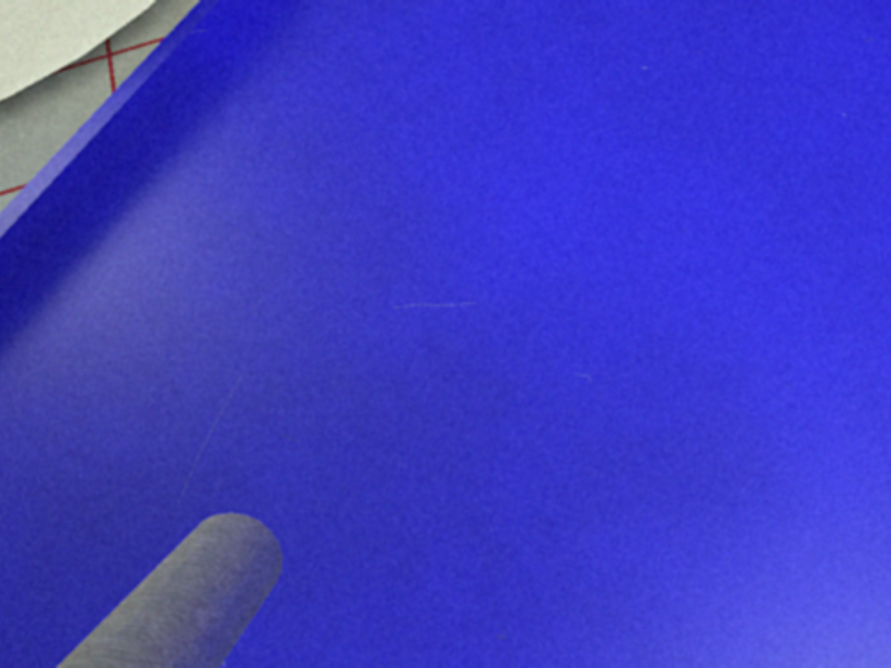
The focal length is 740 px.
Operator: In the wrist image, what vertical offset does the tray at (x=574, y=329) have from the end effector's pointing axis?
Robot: Go 1.6 cm up.
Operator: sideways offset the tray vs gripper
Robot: Something like 0.1 cm left.
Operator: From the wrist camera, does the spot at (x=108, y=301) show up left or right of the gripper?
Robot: Left, as far as I can tell.
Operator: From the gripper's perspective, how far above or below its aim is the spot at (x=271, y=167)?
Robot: Just 5.4 cm up.
